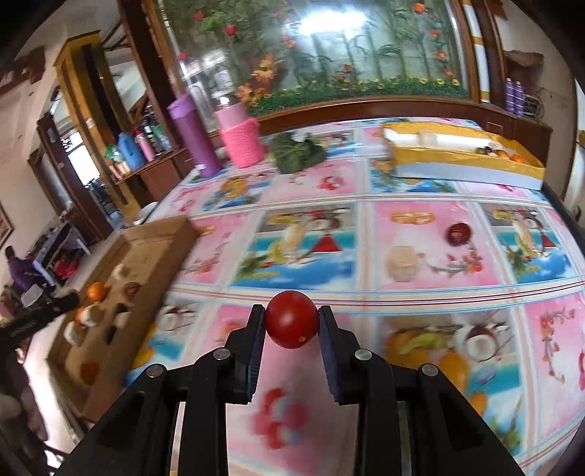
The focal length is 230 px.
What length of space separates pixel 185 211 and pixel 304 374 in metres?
0.369

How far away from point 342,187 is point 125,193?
2.244m

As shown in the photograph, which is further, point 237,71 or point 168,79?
point 168,79

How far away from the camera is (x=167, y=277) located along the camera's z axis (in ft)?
0.817

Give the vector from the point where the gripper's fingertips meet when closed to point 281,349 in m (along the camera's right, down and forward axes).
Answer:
(-0.007, 0.038, 0.032)

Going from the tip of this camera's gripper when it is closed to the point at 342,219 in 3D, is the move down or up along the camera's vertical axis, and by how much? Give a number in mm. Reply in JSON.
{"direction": "up", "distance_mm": 75}

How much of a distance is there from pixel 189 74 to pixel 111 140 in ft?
3.461

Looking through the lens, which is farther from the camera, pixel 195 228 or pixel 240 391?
pixel 195 228

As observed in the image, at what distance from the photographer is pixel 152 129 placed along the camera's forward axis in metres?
1.360

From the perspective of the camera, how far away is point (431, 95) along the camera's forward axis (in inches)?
32.70

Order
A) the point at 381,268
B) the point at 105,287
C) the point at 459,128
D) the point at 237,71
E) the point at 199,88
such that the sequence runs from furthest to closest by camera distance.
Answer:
1. the point at 199,88
2. the point at 237,71
3. the point at 459,128
4. the point at 105,287
5. the point at 381,268

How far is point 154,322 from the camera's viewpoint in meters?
0.214

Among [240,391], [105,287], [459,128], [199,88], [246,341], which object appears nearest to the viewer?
[240,391]

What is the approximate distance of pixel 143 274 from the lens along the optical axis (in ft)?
0.926

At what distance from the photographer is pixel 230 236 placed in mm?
289

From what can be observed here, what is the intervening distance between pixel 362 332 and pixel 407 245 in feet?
0.328

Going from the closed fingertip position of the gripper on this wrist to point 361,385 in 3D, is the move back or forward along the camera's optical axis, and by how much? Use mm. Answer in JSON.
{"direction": "back", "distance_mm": 65}

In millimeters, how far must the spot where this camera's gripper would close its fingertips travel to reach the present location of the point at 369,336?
66

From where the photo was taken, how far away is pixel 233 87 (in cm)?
109.1

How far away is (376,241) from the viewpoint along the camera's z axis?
0.213 meters

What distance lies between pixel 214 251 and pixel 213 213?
10.0 cm

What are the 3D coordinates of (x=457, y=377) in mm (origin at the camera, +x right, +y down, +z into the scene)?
(114, 85, 102)

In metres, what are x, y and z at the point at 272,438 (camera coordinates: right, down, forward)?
(-0.011, 0.123, 0.111)

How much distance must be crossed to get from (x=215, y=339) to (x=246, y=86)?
138.7 centimetres

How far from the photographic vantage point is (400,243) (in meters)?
0.202

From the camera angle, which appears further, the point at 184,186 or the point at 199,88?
the point at 199,88

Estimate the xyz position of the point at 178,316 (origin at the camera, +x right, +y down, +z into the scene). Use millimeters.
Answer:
(-118, 68, 212)
